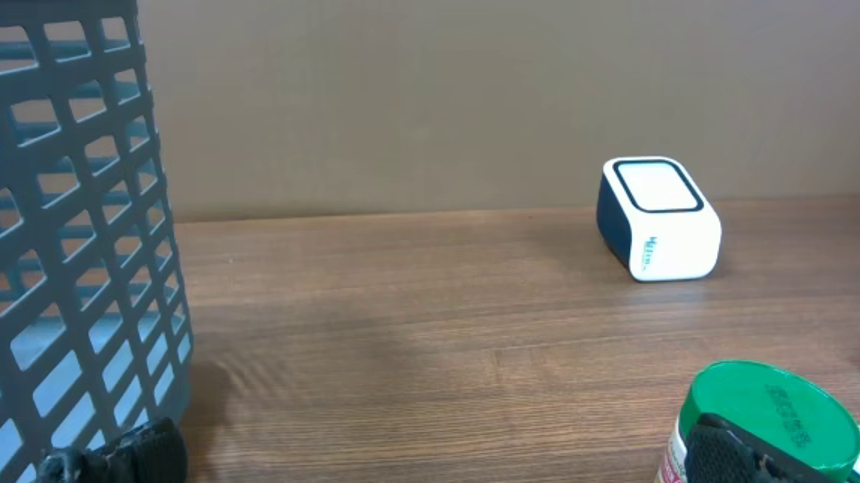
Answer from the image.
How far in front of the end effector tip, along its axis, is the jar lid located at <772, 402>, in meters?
0.102 m.
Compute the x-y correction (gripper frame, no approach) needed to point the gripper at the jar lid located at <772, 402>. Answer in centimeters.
Go 15.3 cm right and 8.0 cm down.
